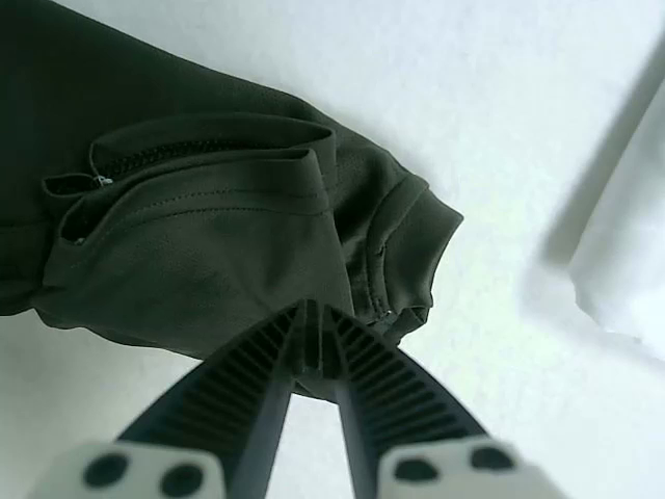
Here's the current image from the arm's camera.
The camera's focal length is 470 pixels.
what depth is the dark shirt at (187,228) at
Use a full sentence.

The dark shirt at (187,228) is at a depth of 17.5 cm.

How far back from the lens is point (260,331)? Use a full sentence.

The distance from the camera to point (260,331) is 11.4 cm.

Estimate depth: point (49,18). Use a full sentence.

From the viewpoint of this photo, point (49,18) is 17.0 cm away.

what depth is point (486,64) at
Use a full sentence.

The estimated depth of point (486,64) from the camera is 18.2 cm.

